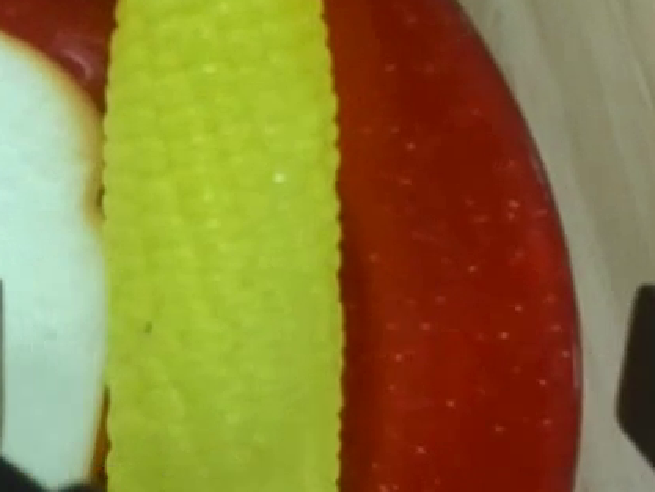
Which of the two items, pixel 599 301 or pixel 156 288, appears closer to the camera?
pixel 156 288

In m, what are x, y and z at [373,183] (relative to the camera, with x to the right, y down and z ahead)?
(0.008, -0.012, 0.216)

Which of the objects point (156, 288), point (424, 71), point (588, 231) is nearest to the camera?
point (156, 288)

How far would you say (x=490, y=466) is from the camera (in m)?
0.223

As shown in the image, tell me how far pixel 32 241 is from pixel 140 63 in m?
0.051

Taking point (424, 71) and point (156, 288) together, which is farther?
point (424, 71)

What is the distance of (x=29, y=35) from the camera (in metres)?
0.218

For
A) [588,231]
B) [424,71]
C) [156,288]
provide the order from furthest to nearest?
[588,231] → [424,71] → [156,288]

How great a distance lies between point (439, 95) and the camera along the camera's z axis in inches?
8.14

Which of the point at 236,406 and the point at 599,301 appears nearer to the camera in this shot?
the point at 236,406

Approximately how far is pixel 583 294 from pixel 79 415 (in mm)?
100

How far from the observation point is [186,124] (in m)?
0.177

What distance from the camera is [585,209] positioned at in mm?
233

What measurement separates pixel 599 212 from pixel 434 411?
4.9 centimetres

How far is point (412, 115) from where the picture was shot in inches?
8.26

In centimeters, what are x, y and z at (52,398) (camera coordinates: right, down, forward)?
(-5.3, 3.0, 21.9)

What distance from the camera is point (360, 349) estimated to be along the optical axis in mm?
227

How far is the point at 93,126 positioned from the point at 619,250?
4.06 inches

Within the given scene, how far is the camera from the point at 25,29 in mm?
218

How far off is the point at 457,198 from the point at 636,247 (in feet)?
0.140

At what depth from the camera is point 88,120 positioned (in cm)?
21.0

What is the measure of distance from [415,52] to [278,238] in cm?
4.5

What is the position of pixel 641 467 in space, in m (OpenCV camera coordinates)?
(0.060, 0.043, 0.246)
